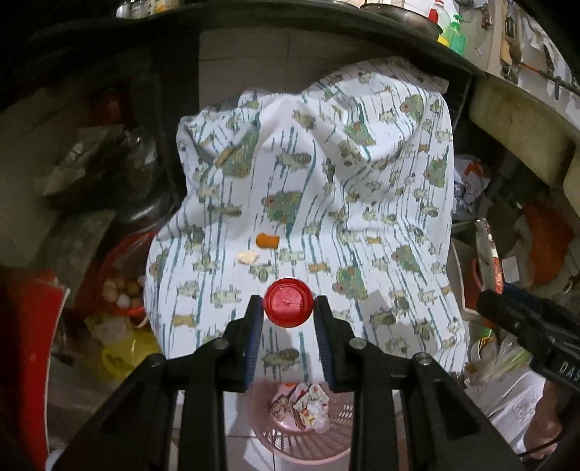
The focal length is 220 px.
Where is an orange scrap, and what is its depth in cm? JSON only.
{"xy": [267, 240], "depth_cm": 41.4}
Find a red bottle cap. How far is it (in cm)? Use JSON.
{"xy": [289, 302], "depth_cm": 12.1}
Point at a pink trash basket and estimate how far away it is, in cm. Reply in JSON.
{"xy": [261, 431], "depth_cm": 40.4}
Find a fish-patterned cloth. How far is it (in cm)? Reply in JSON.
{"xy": [362, 217], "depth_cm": 46.4}
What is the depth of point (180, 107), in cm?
47.5
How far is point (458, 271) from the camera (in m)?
0.550
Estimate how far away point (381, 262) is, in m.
0.425
